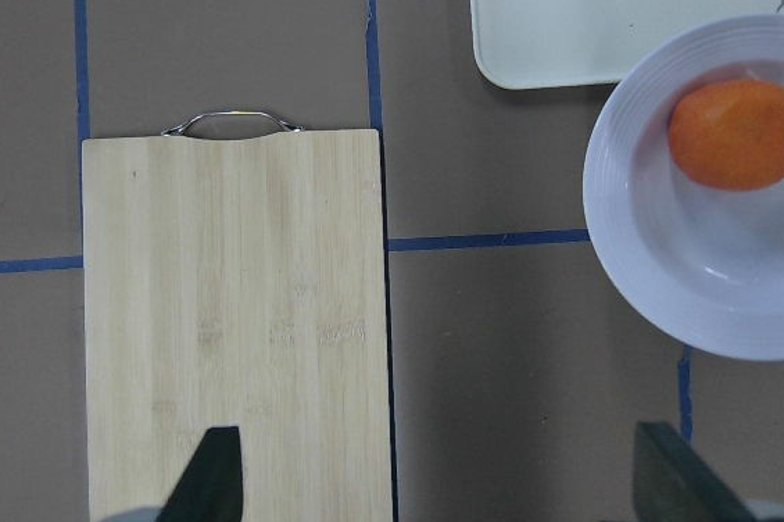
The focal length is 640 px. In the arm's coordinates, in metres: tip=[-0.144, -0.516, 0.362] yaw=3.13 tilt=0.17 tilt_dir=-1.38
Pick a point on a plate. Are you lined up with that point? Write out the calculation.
Plate: pixel (715, 265)
Going straight down, the gripper lands at: (411, 311)
Error right in the picture ≈ 0.232 m
Error up in the picture ≈ 0.035 m
Picture right, in the arm's axes = (cos(yaw), sin(yaw)) = (cos(3.13), sin(3.13)) = (-1.000, 0.012)
Picture up, in the arm's axes = (-sin(yaw), cos(yaw)) = (-0.012, -1.000)
Move = error right × picture right + error up × picture up = 0.232 × (-1.000, 0.012) + 0.035 × (-0.012, -1.000) = (-0.232, -0.032) m
Goal = tip + move = (-0.144, -0.516) + (-0.232, -0.032) = (-0.376, -0.548) m
Length of the move = √((-0.232)² + (-0.032)²) = 0.234 m
Lined up (within 0.02 m)? 0.234 ≥ 0.02, so no
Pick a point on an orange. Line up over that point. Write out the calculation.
Orange: pixel (737, 129)
Going straight down, the gripper lands at: (411, 311)
Error right in the picture ≈ 0.216 m
Error up in the picture ≈ 0.126 m
Picture right, in the arm's axes = (cos(yaw), sin(yaw)) = (cos(3.13), sin(3.13)) = (-1.000, 0.012)
Picture up, in the arm's axes = (-sin(yaw), cos(yaw)) = (-0.012, -1.000)
Move = error right × picture right + error up × picture up = 0.216 × (-1.000, 0.012) + 0.126 × (-0.012, -1.000) = (-0.218, -0.123) m
Goal = tip + move = (-0.144, -0.516) + (-0.218, -0.123) = (-0.362, -0.639) m
Length of the move = √((-0.218)² + (-0.123)²) = 0.250 m
Lined up before the move (within 0.02 m)? 0.250 ≥ 0.02, so no
